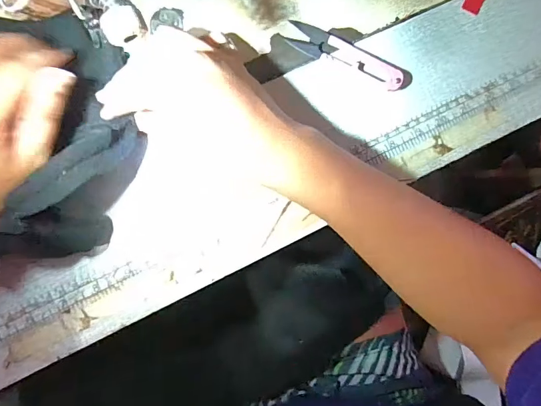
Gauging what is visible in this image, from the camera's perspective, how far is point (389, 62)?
323mm

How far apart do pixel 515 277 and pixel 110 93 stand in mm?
314

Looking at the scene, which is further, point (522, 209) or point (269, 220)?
point (522, 209)

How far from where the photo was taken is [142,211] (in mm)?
329

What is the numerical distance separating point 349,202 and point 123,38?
171 mm

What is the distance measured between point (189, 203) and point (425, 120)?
0.206m

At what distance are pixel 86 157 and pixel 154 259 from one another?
0.096m

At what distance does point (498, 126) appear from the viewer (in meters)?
0.331

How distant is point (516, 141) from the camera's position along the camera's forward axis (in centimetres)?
90.2

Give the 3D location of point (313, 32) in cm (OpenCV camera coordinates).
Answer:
(3.6, -14.2, 32.5)

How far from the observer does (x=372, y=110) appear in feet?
1.075

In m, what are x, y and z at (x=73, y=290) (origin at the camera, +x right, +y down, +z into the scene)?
(-0.146, 0.063, 0.331)

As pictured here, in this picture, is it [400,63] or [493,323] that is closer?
[493,323]

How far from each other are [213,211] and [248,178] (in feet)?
0.123

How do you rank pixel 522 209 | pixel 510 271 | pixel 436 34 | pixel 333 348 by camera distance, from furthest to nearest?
pixel 522 209
pixel 333 348
pixel 436 34
pixel 510 271

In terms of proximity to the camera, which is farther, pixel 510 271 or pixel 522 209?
pixel 522 209

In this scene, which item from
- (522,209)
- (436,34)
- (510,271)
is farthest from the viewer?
(522,209)

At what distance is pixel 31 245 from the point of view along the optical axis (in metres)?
0.283

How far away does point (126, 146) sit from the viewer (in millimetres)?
300

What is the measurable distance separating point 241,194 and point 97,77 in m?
0.141

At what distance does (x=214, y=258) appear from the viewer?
33.2 centimetres

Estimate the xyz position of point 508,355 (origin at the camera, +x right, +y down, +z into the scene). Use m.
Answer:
(0.165, 0.104, 0.278)

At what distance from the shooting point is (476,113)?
1.082ft
